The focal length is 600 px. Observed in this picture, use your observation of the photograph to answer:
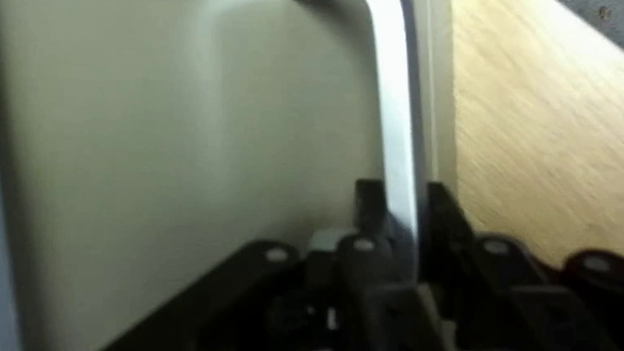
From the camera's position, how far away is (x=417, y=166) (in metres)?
0.161

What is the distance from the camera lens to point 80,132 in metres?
0.128

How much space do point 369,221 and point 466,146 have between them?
259mm

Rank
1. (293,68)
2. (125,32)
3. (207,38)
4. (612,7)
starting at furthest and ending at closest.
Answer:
(612,7), (293,68), (207,38), (125,32)

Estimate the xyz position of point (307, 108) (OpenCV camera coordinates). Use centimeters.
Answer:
(-0.2, -2.1, 19.2)

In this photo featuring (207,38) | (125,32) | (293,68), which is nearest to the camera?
(125,32)

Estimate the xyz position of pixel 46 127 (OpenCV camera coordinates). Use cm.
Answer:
(-5.5, -1.0, 12.2)

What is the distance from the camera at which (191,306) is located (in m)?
0.104

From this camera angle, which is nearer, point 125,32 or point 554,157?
point 125,32

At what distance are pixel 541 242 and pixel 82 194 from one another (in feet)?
1.011

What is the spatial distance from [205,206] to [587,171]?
269 millimetres

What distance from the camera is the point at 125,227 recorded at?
0.453 feet

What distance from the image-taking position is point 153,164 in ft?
0.472

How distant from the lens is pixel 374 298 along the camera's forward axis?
0.335 feet

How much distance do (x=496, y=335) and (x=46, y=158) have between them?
94 millimetres

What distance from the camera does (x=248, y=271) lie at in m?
0.115

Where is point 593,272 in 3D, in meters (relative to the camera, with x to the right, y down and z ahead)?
(0.054, 0.019, 0.120)

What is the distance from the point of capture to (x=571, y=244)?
0.362m

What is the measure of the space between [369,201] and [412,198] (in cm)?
1.2

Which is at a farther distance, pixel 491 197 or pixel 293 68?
pixel 491 197

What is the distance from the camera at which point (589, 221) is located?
356mm
